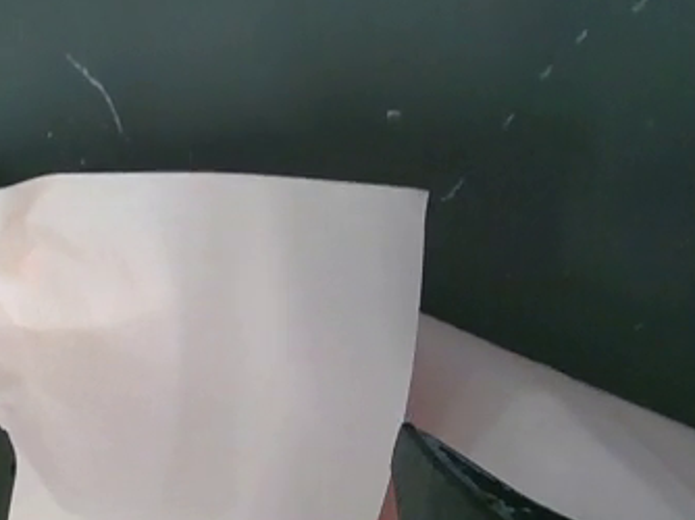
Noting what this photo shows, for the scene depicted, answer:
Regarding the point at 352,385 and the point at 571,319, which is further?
the point at 571,319

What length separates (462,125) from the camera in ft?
0.760

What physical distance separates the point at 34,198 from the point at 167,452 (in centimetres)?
8.2

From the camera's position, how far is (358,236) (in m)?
0.180

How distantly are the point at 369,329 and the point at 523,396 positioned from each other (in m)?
0.040

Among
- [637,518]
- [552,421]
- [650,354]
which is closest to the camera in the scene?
[637,518]

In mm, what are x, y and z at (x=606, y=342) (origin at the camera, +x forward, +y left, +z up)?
(218, -65, -21)

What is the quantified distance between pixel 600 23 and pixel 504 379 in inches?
3.52

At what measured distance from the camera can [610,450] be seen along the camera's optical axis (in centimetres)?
17.6

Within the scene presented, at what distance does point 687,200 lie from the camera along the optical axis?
207 millimetres

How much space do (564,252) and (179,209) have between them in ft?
0.327

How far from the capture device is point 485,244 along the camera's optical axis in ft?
0.760

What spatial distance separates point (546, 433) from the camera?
0.600ft

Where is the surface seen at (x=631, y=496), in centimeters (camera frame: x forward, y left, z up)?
(16.8, -5.6, -4.7)

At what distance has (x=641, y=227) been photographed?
0.212m

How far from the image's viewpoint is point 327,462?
0.606ft

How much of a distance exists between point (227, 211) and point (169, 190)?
18mm

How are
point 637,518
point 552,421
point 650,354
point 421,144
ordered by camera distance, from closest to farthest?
point 637,518 < point 552,421 < point 650,354 < point 421,144

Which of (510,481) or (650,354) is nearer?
(510,481)

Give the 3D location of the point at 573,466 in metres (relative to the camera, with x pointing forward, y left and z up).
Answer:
(0.176, -0.047, -0.044)

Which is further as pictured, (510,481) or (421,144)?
(421,144)

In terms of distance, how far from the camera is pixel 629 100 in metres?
0.211

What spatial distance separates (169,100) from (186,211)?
0.090 metres
